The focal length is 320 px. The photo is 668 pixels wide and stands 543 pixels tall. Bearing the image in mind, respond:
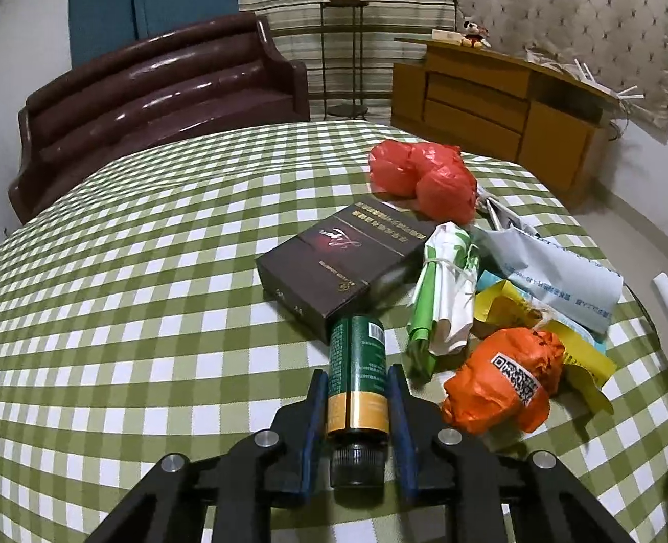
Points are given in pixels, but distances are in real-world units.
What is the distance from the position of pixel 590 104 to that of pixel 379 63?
1418 mm

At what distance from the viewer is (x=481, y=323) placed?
0.133m

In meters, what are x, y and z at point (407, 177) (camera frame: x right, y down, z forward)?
(0.052, -0.068, 0.214)

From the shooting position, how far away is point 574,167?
1.064 m

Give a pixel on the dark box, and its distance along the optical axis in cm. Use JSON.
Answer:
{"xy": [342, 263], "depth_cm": 15.5}

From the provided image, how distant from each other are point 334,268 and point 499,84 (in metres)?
1.590

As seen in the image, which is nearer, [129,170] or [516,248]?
[516,248]

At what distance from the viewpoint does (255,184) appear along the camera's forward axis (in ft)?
0.862

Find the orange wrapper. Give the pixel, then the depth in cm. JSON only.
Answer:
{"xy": [500, 386], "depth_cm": 8.7}

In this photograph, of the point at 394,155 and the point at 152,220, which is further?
the point at 152,220

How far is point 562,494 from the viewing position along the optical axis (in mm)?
42

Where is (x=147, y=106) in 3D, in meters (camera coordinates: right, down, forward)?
(-1.165, -1.046, 1.500)

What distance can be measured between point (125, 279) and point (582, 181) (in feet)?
5.684

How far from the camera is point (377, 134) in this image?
393 millimetres

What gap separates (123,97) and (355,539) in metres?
2.308

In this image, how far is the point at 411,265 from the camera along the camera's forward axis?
0.166m

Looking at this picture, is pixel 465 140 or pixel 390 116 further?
pixel 390 116

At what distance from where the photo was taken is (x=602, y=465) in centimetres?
8.1

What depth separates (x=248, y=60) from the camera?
181.2 cm
